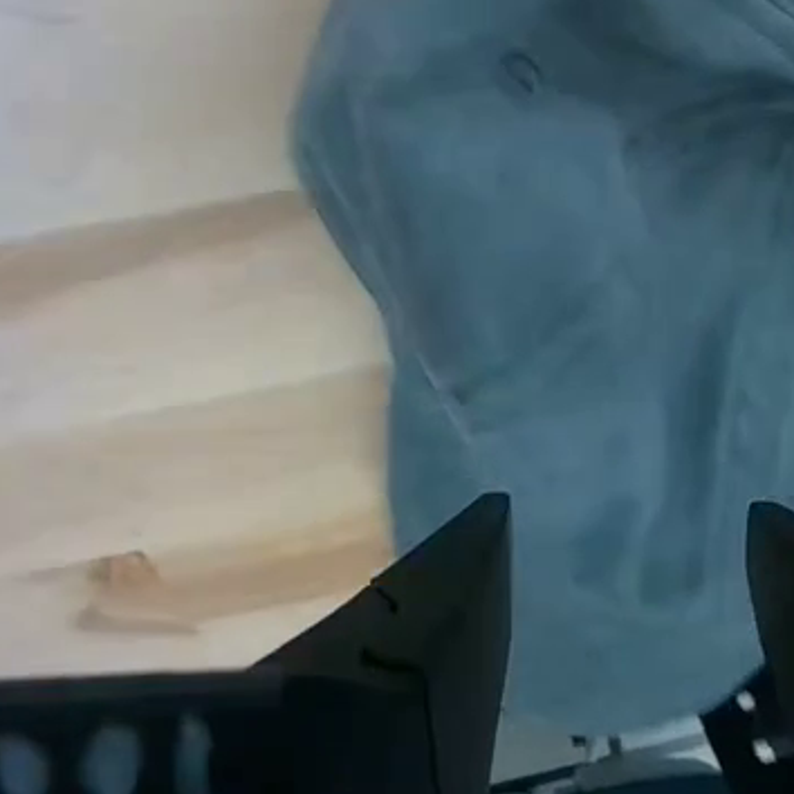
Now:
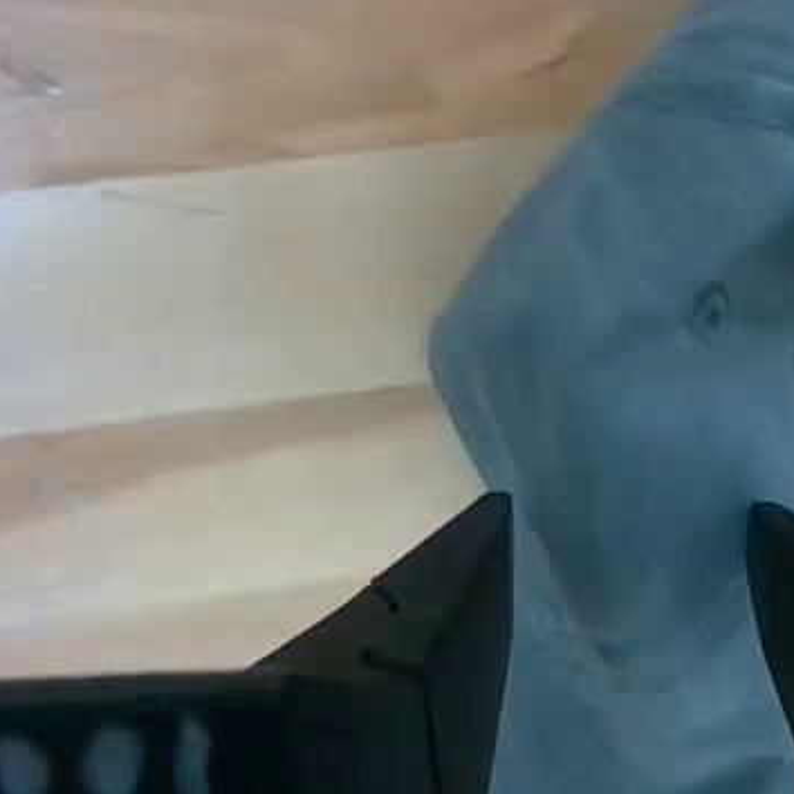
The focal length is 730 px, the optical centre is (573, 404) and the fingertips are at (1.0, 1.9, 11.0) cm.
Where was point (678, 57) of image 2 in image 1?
out of view
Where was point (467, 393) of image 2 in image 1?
[322, 181]
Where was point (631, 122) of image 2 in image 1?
out of view
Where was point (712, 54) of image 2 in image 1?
out of view
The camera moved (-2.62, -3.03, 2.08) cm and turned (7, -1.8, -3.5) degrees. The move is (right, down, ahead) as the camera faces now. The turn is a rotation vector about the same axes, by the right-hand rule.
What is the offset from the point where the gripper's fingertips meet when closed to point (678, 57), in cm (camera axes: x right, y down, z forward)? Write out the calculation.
Same point in image 1: out of view, so can't triangulate
Depth by eye ≈ 10.7 cm
Right of the camera = (x - centre x) × depth / focal length = (678 - 573) × 10.7 / 730 = 1.5 cm
Down from the camera = (y - centre y) × depth / focal length = (57 - 404) × 10.7 / 730 = -5.1 cm
From the fingertips = (right, down, depth) - fingertips = (1.5, -5.1, 10.7) - (1.0, 1.9, 11.0) = (0.5, -7.0, -0.3) cm
Between the fingers? no
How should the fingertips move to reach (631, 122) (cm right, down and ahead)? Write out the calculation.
Same point in image 1: out of view, so can't triangulate
Depth by eye ≈ 10.9 cm
Right of the camera = (x - centre x) × depth / focal length = (631 - 573) × 10.9 / 730 = 0.9 cm
Down from the camera = (y - centre y) × depth / focal length = (122 - 404) × 10.9 / 730 = -4.2 cm
From the fingertips = (right, down, depth) - fingertips = (0.9, -4.2, 10.9) - (1.0, 1.9, 11.0) = (-0.1, -6.1, -0.1) cm
Between the fingers? no
